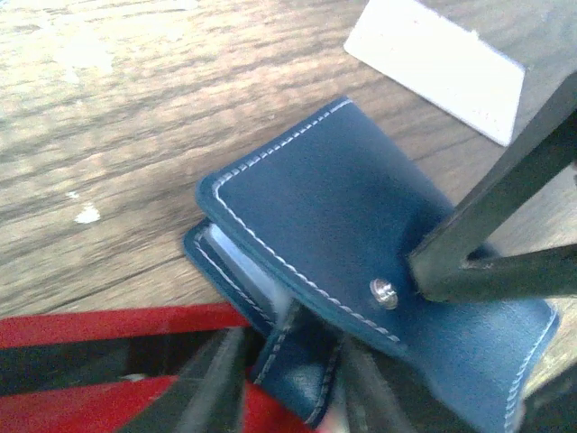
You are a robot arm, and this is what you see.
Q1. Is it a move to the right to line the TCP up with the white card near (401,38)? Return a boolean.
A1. true

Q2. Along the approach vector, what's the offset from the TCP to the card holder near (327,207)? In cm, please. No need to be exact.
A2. approx. 2 cm

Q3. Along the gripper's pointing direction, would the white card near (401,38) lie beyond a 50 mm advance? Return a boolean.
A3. true

